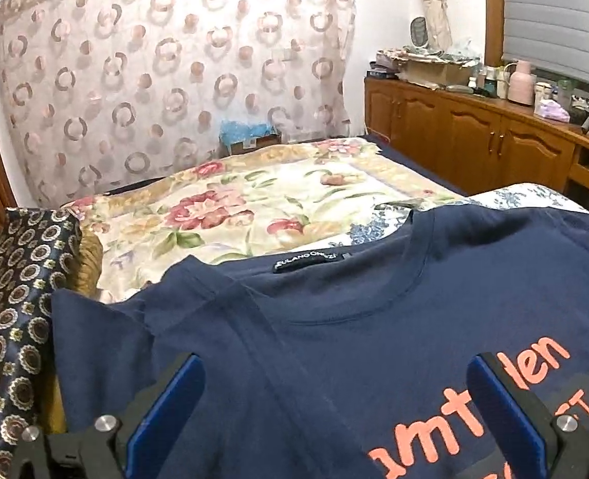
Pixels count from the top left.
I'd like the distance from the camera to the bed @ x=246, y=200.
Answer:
99.2 centimeters
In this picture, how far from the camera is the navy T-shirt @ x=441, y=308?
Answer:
18.9 centimeters
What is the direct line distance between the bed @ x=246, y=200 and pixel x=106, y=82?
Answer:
133.0 centimeters
